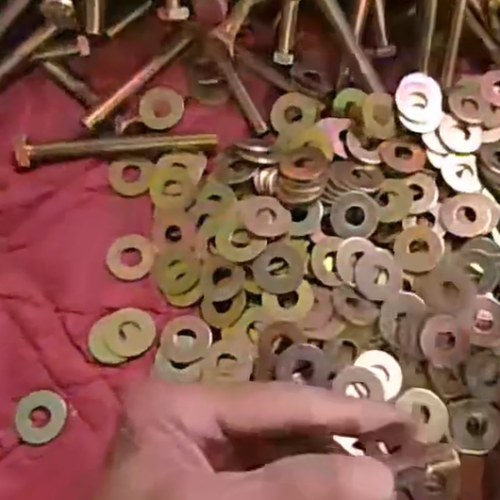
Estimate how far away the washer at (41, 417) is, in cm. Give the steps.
Edges: (41, 389), (41, 445)
Real size ≈ 2.7 cm
Size in pixels = 445 - 389 = 56 px
Focal length ≈ 640 px
Distance = focal length × real size / size in pixels = 640 × 2.7 / 56 = 30.9 cm
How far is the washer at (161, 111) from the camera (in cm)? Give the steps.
Edges: (137, 108), (185, 108)
Real size ≈ 2.6 cm
Size in pixels = 185 - 137 = 48 px
Distance = focal length × real size / size in pixels = 640 × 2.6 / 48 = 34.7 cm
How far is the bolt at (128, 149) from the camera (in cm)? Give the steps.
Edges: (13, 155), (219, 142)
Real size ≈ 10.9 cm
Size in pixels = √((219 - 13)² + (155 - 142)²) = 206 px
Distance = focal length × real size / size in pixels = 640 × 10.9 / 206 = 33.9 cm
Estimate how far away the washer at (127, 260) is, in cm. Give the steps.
Edges: (105, 258), (155, 258)
Real size ≈ 2.5 cm
Size in pixels = 155 - 105 = 50 px
Distance = focal length × real size / size in pixels = 640 × 2.5 / 50 = 32.0 cm
